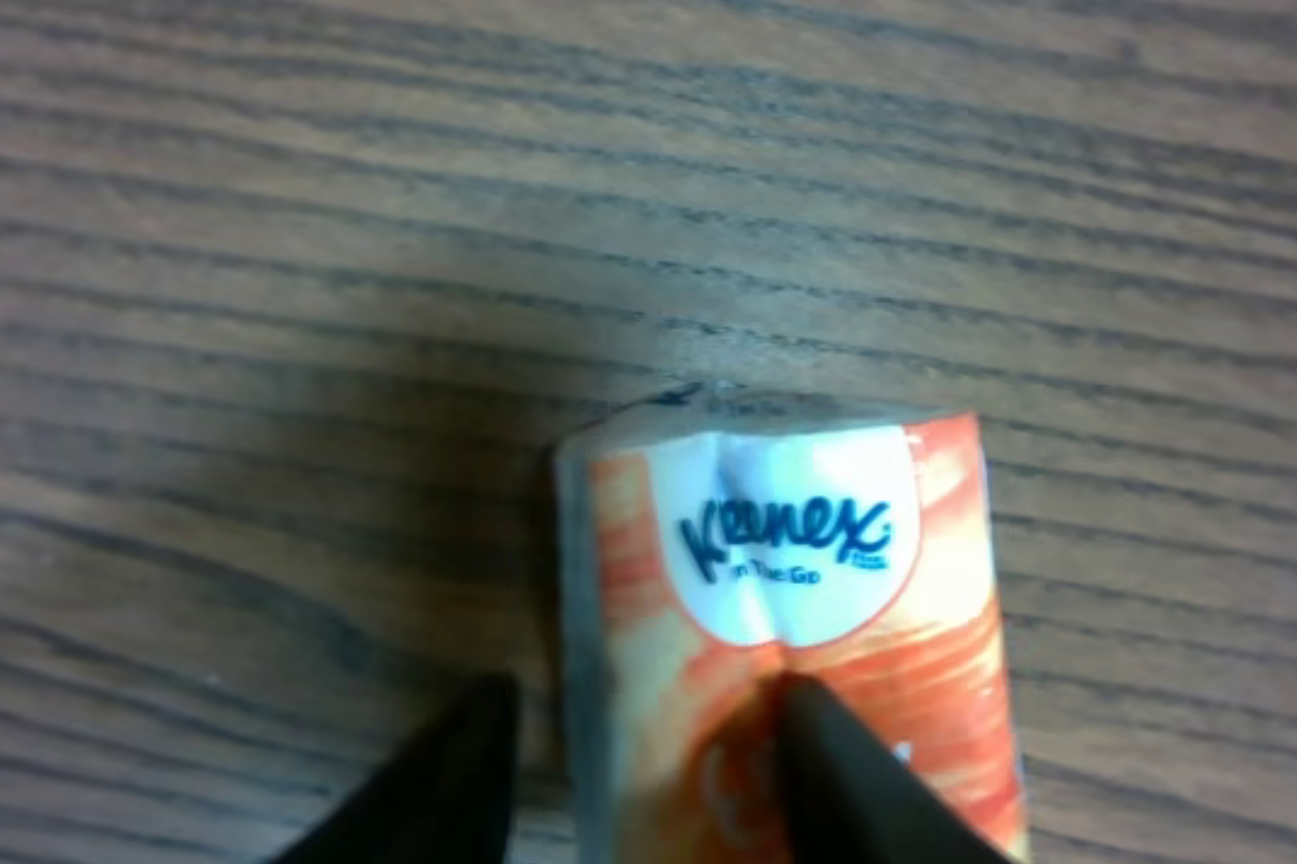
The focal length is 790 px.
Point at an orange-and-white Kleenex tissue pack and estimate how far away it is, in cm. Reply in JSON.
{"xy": [780, 533], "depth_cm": 8.4}
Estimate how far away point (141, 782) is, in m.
0.100
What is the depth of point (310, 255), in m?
0.104
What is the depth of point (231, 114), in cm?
10.3
